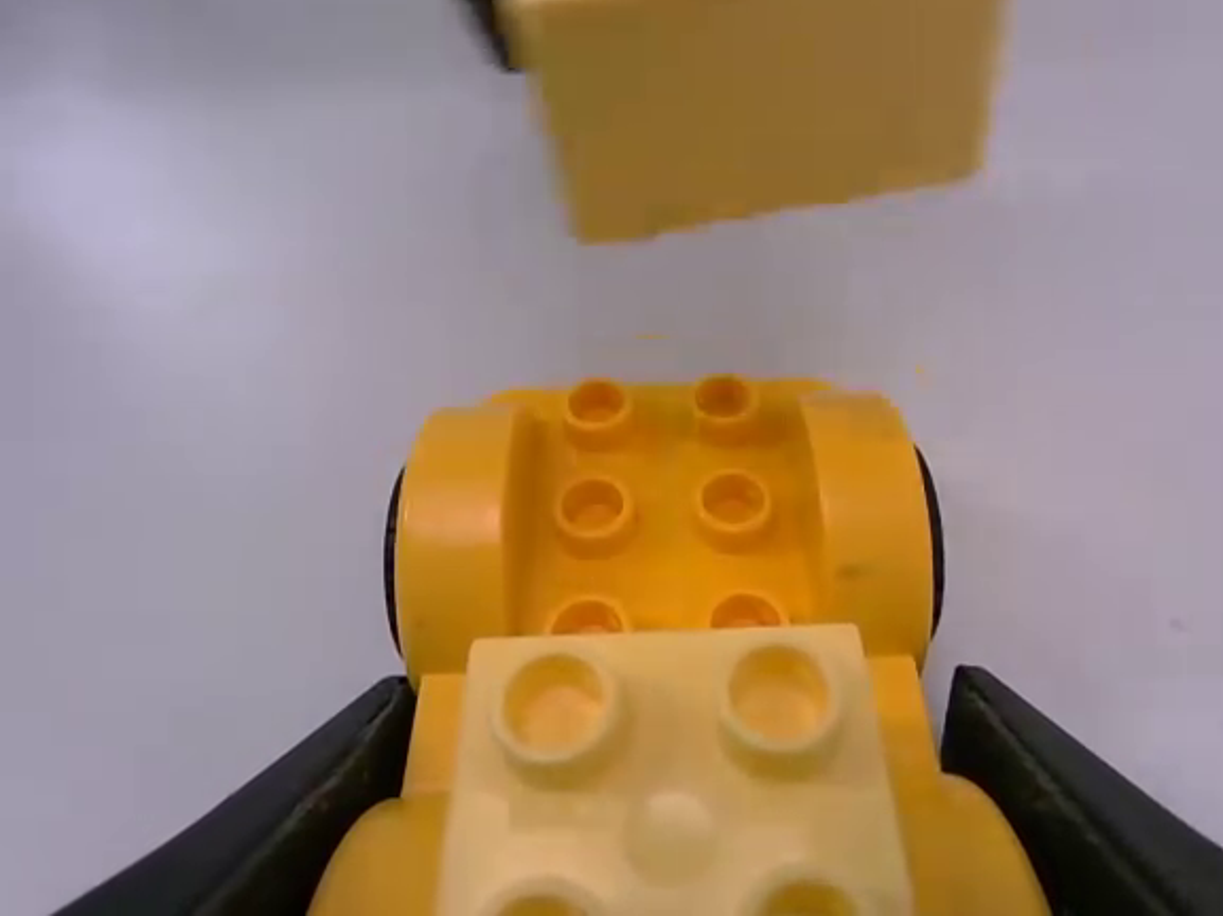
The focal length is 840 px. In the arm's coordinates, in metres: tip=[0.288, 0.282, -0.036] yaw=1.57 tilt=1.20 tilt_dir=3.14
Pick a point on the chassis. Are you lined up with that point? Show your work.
Chassis: at (458, 537)
Spot straight below the gripper: (686, 721)
Gap right in the image ≈ -0.022 m
Gap up in the image ≈ 0.008 m
Image right, in the arm's axes = (cos(yaw), sin(yaw)) = (cos(1.57), sin(1.57)) = (0.001, 1.000)
Image up, in the arm's axes = (-sin(yaw), cos(yaw)) = (-1.000, 0.001)
Move = gap right * image right + gap up * image up = -0.022 * (0.001, 1.000) + 0.008 * (-1.000, 0.001) = (-0.008, -0.022) m
Goal = tip + move = (0.288, 0.282) + (-0.008, -0.022) = (0.280, 0.260) m
Distance to move = sqrt((-0.008)^2 + (-0.022)^2) = 0.023 m
Lined up (within 0.02 m)? 0.023 >= 0.02, so no
